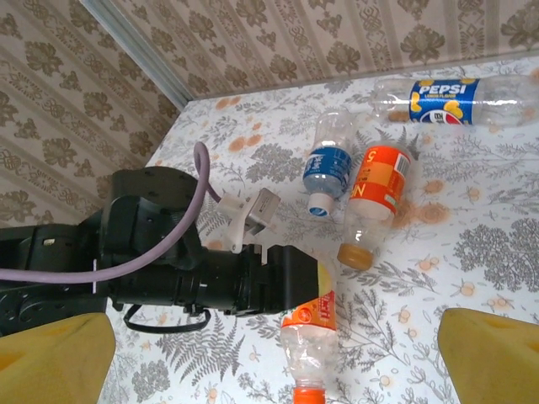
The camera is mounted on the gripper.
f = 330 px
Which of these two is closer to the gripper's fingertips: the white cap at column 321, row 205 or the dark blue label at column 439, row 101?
The white cap
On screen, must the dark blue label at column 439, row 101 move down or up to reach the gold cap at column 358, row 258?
Down
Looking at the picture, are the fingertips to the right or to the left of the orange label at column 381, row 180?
Left
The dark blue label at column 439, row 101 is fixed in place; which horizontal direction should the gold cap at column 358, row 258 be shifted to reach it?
Right
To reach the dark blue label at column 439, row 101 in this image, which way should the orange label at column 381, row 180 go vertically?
Up
